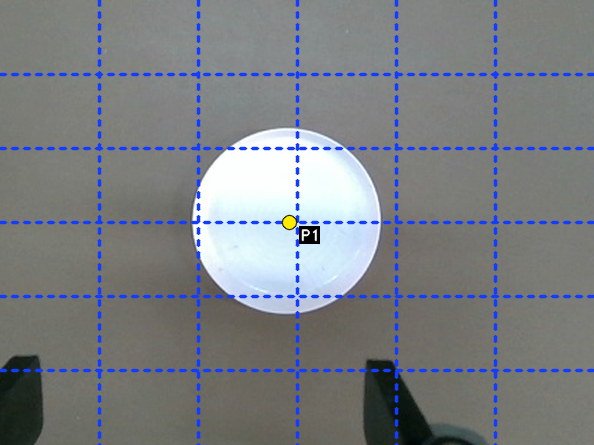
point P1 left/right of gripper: right
